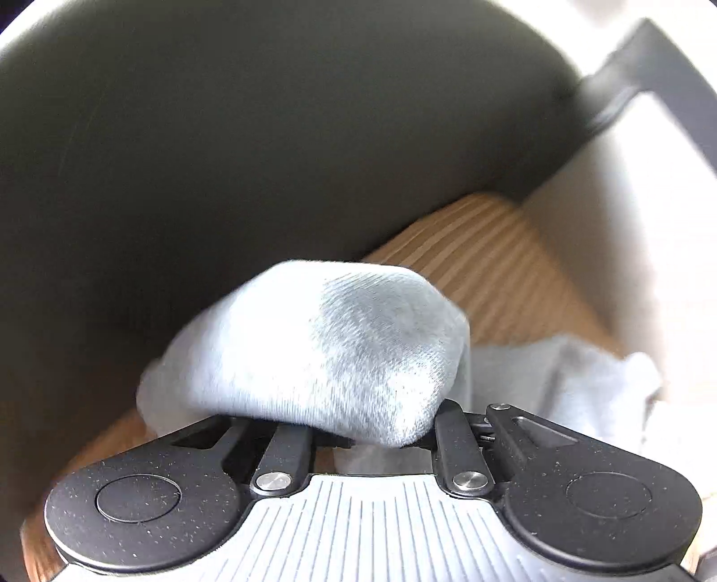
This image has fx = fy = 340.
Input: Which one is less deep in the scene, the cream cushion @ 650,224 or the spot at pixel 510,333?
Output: The spot at pixel 510,333
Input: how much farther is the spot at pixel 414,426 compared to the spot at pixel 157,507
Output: 42 mm
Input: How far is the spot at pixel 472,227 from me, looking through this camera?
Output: 332 mm
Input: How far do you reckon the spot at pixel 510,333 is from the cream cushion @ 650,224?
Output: 303 mm
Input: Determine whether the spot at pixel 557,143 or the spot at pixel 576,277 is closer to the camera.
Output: The spot at pixel 557,143
